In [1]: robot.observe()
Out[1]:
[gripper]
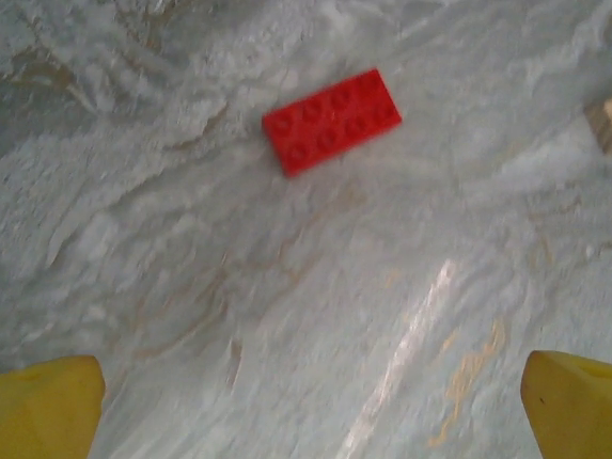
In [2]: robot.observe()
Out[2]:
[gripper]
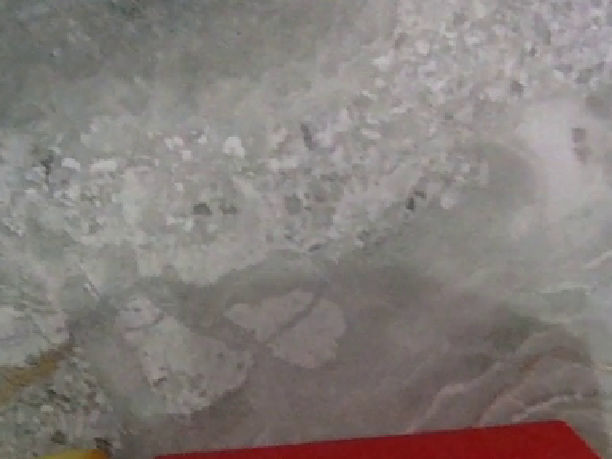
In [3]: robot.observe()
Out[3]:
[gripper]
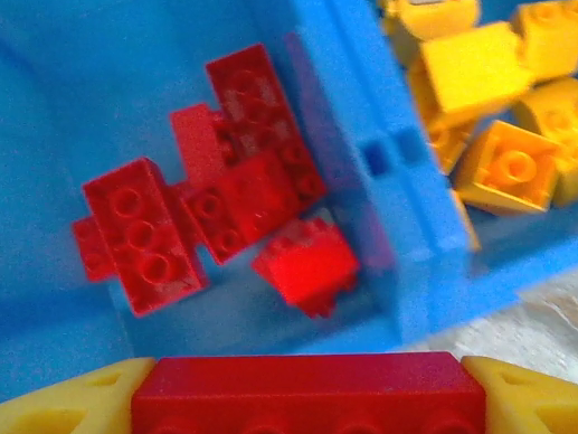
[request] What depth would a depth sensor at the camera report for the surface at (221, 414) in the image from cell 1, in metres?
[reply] 0.211 m
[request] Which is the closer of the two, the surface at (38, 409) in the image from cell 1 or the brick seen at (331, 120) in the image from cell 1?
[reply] the surface at (38, 409) in the image from cell 1
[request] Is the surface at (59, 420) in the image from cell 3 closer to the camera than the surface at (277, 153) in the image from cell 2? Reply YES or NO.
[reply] YES
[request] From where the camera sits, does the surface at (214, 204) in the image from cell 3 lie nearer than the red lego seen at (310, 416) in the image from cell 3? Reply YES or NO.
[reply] NO
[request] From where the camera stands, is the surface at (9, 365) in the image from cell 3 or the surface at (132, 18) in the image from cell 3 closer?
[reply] the surface at (9, 365) in the image from cell 3
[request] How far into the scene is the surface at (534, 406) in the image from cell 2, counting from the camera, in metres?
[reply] 0.094 m
